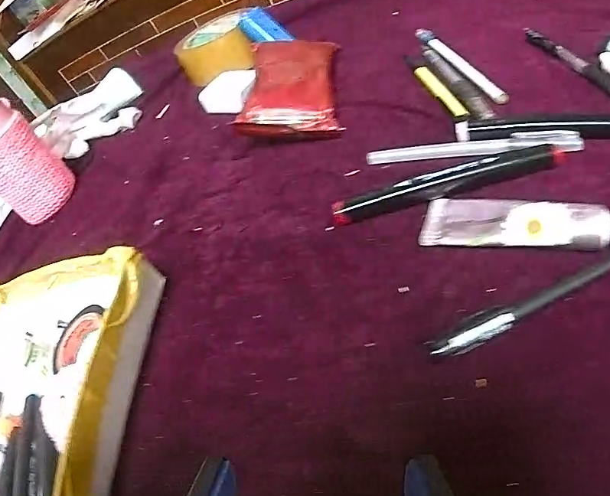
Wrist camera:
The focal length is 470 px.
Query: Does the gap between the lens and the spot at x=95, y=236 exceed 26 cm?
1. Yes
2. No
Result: 1.
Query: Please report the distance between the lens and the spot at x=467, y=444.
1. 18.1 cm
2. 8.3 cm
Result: 1.
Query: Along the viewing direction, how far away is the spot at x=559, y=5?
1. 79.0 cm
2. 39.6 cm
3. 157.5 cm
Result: 2.
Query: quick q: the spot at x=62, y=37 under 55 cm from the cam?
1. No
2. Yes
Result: 1.
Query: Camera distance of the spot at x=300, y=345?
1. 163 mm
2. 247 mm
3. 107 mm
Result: 2.
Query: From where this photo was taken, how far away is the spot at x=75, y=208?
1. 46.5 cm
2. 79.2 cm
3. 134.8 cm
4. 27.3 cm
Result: 1.
